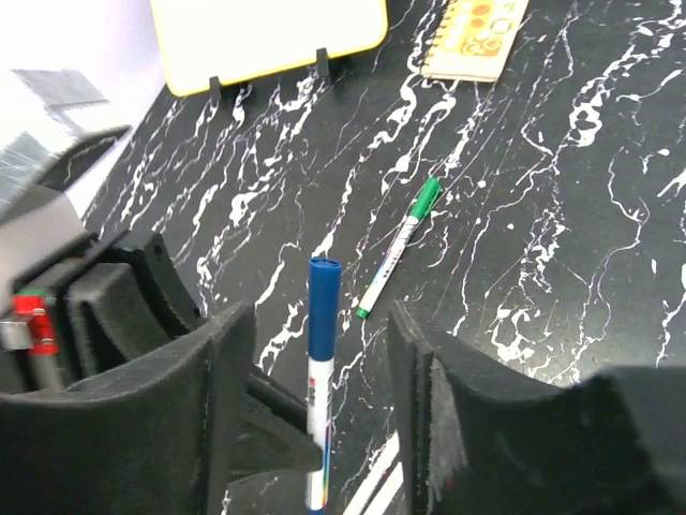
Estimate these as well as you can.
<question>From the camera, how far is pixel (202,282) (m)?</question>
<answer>about 0.452 meters</answer>
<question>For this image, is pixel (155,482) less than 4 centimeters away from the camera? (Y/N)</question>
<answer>N</answer>
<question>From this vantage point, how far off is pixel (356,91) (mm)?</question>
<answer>about 468 millimeters</answer>
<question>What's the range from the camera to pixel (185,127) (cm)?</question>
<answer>about 56.4 centimeters</answer>
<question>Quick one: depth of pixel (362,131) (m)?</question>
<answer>about 0.443 meters</answer>
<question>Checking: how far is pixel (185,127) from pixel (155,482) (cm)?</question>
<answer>about 57.1 centimeters</answer>
